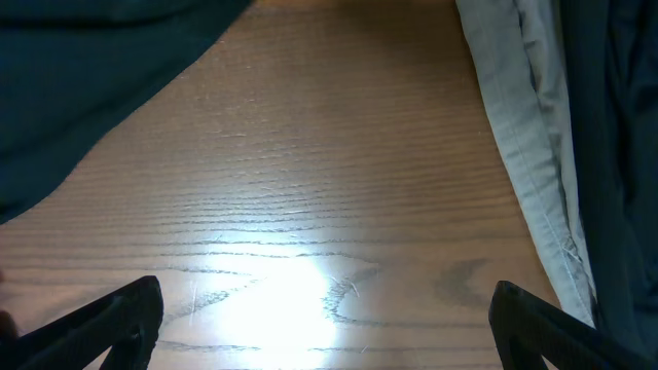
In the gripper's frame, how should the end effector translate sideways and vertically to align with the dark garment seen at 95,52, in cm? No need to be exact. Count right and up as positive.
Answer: -15, 6
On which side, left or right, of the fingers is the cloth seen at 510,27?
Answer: right
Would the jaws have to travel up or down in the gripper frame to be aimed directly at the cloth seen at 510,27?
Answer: up
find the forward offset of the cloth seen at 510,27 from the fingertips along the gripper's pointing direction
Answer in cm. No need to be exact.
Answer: 16
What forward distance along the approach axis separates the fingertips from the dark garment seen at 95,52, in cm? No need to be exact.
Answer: 16
